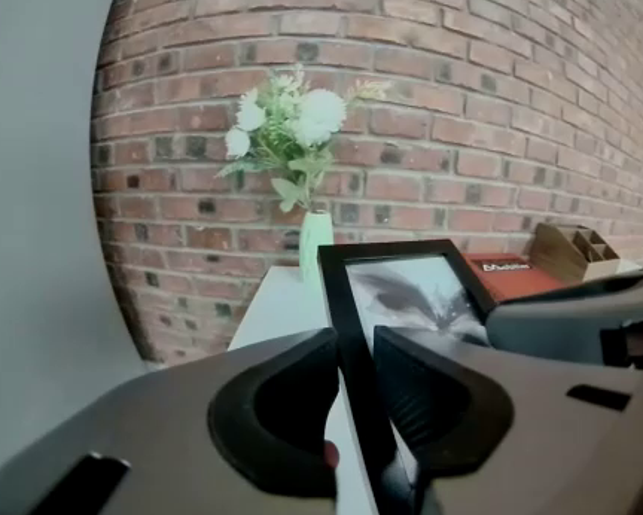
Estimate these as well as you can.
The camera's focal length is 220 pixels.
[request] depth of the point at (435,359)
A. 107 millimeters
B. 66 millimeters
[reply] B.
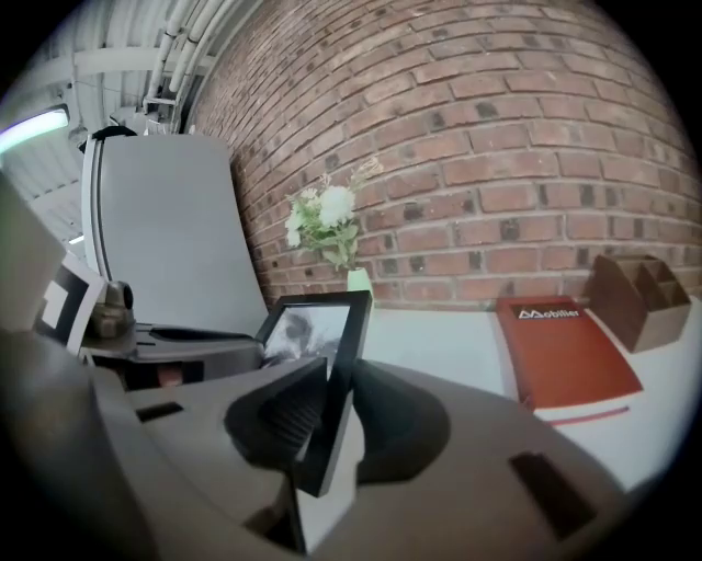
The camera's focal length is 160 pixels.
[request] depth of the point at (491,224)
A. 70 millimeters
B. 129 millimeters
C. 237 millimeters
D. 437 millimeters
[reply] C.
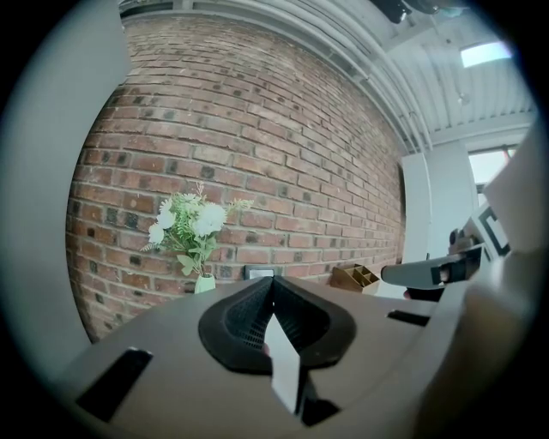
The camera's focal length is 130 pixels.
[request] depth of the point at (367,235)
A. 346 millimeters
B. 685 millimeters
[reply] B.
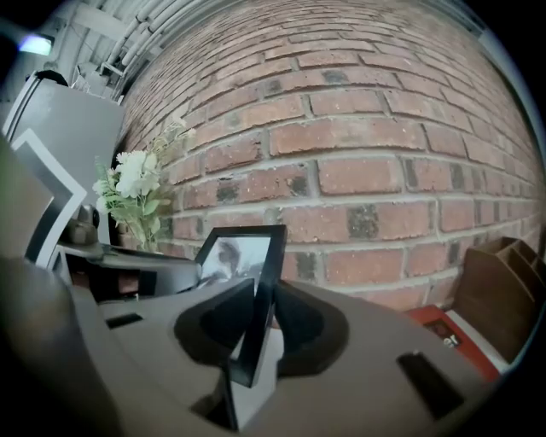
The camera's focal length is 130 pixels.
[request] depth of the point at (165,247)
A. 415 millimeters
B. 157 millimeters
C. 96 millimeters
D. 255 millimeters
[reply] D.
